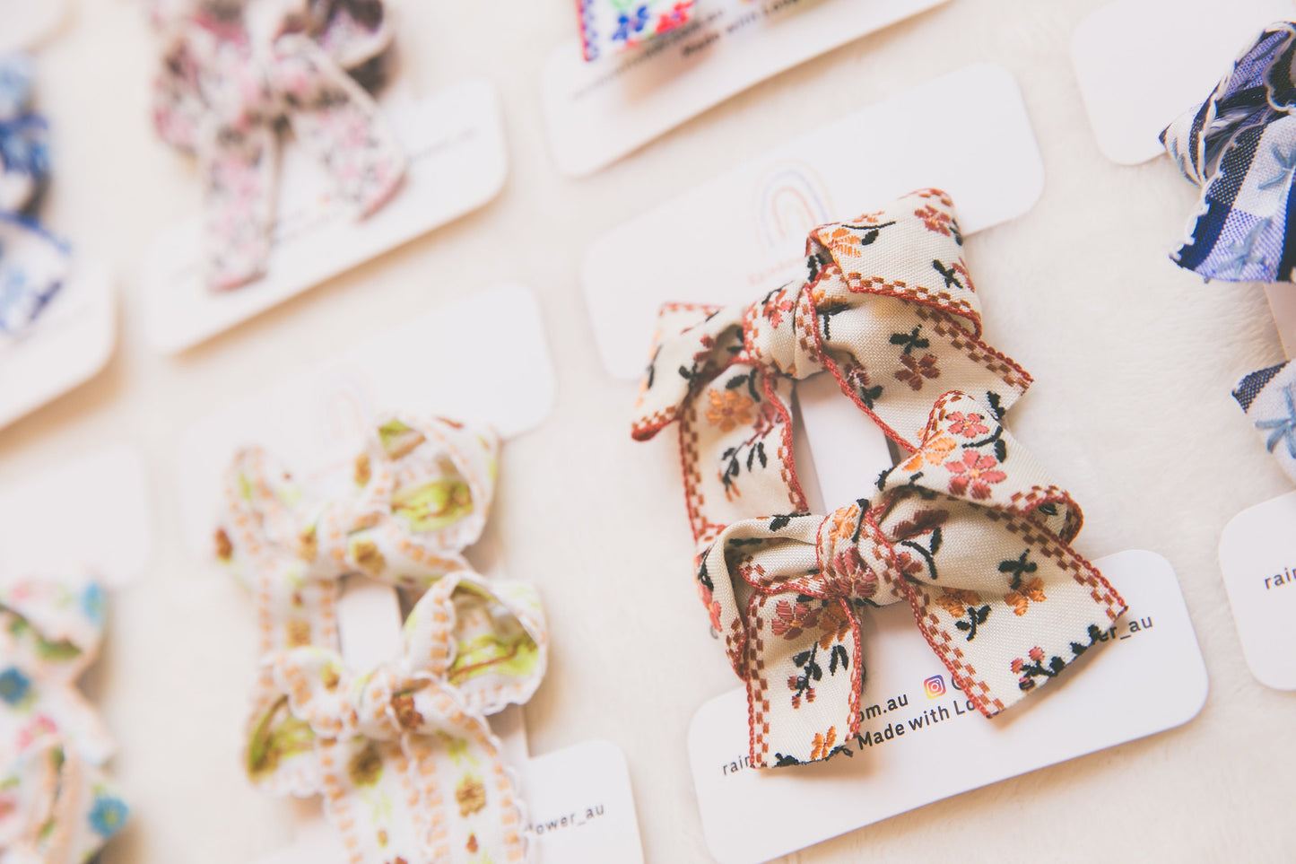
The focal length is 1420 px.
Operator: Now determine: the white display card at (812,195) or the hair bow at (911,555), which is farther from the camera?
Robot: The white display card
